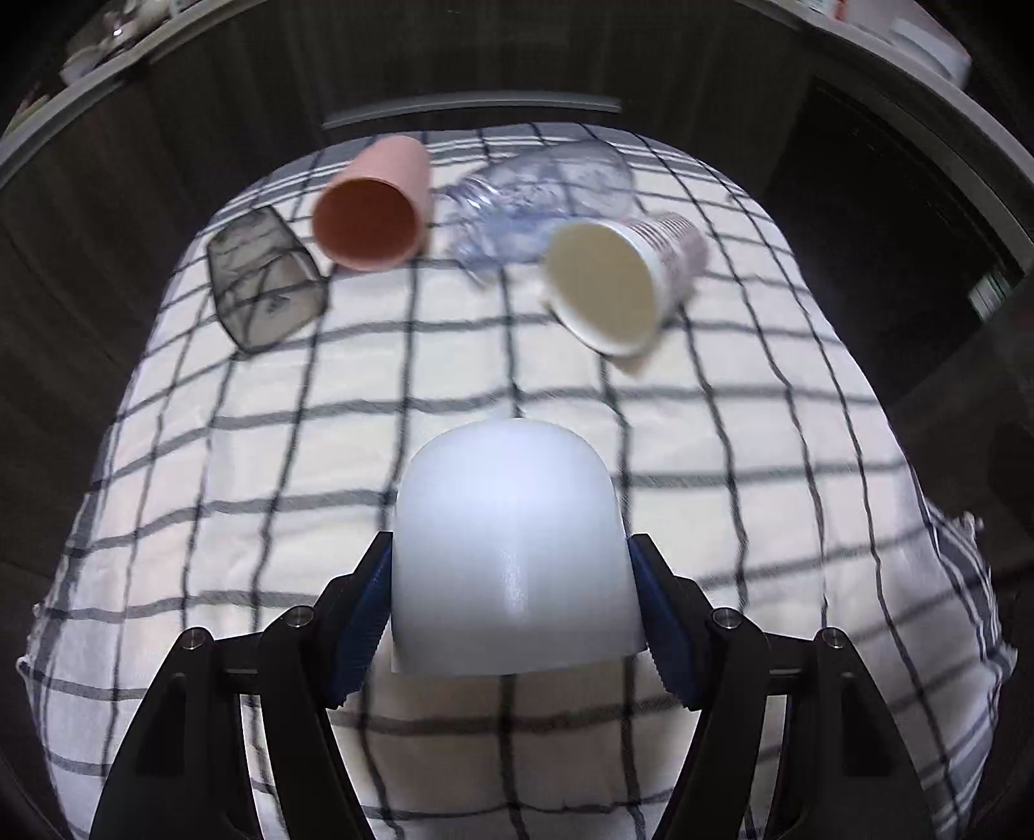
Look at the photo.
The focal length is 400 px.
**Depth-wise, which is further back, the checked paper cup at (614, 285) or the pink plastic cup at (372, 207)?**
the pink plastic cup

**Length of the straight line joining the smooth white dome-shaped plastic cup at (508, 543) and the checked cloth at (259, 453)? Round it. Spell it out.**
six inches

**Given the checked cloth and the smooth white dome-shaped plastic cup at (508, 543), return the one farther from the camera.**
the checked cloth

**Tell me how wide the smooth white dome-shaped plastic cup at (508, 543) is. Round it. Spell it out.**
two inches

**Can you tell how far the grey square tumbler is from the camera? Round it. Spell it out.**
nine inches

